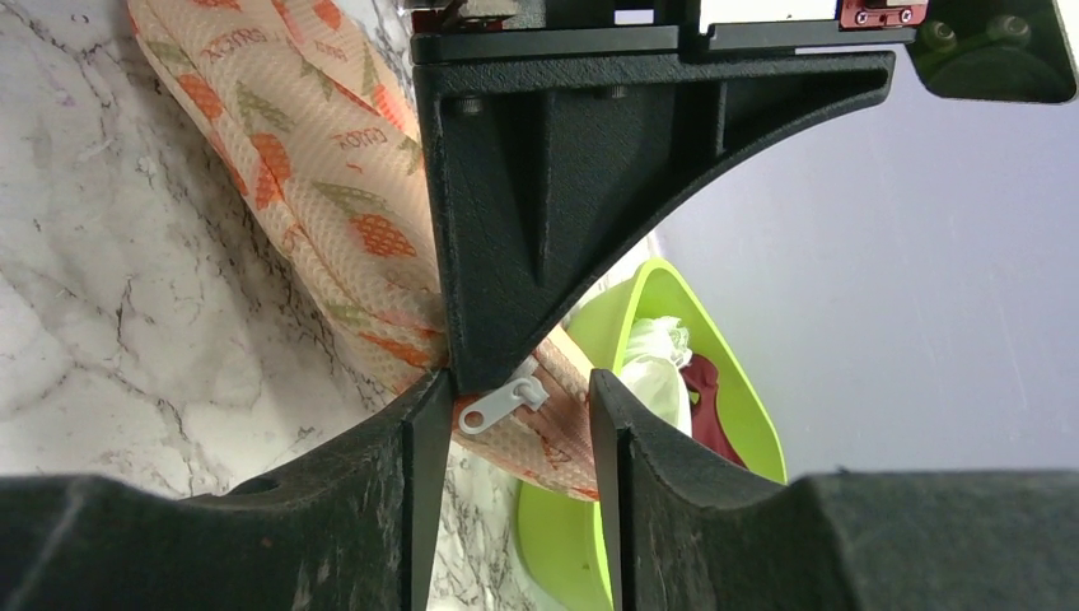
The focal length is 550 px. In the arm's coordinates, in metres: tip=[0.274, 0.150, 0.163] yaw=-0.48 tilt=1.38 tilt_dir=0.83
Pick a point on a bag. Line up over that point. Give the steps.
Bag: at (271, 69)
Going straight down, the gripper lands at: (239, 432)
Offset right in the image ≈ -0.056 m (as if seen from straight overhead; perspective puts the point's pixel right of the landing spot)
Offset up in the image ≈ 0.098 m
Image right, in the arm's axes = (cos(yaw), sin(yaw)) = (cos(-0.48), sin(-0.48)) = (0.887, -0.462)
Image up, in the arm's axes = (-sin(yaw), cos(yaw)) = (0.462, 0.887)
Move = offset right × image right + offset up × image up = -0.056 × (0.887, -0.462) + 0.098 × (0.462, 0.887) = (-0.004, 0.113) m
Target = tip + move = (0.274, 0.150) + (-0.004, 0.113) = (0.270, 0.263) m
Distance to move = √((-0.004)² + 0.113²) = 0.113 m
Lined up to begin with (within 0.02 m)? 0.113 ≥ 0.02, so no
